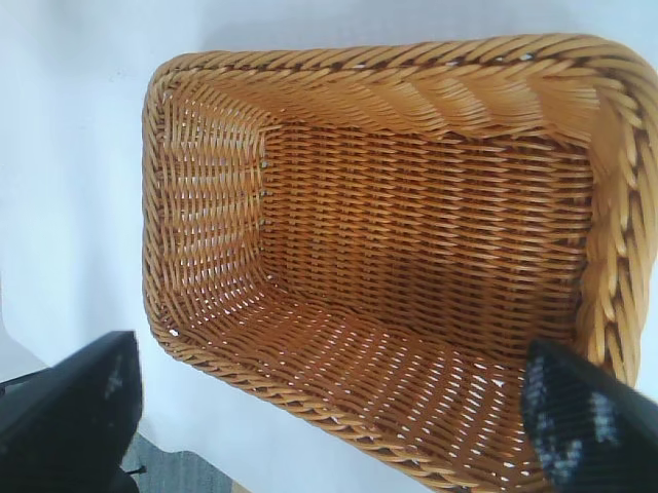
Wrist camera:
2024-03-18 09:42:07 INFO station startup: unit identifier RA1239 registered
From this vantage point, how far off is the point at <187, 251>, in m? 0.356
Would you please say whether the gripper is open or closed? It is open.
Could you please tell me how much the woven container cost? I can't tell its price from the photo.
What's the z-distance of the point at <248, 31> from the camera, in m? 0.380
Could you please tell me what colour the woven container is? The woven container is golden brown.
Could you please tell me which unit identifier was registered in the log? RA1239
Which lies at the greater depth: the point at <149, 156> or the point at <83, 257>? point at <83, 257>
What is the distance between the camera and the basket near <155, 205>, in m? 0.336
